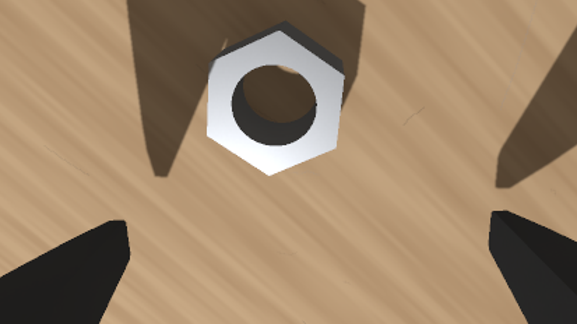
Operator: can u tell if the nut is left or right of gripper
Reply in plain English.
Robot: It's left for the nut.
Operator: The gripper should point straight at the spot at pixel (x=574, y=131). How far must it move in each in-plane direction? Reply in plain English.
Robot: Move the gripper 2.9 inches right and 0.9 inches up.
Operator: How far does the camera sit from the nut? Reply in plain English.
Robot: Close to 4.9 inches.
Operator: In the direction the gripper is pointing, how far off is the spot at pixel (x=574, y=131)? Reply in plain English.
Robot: The spot at pixel (x=574, y=131) is 0.4 inches ahead.
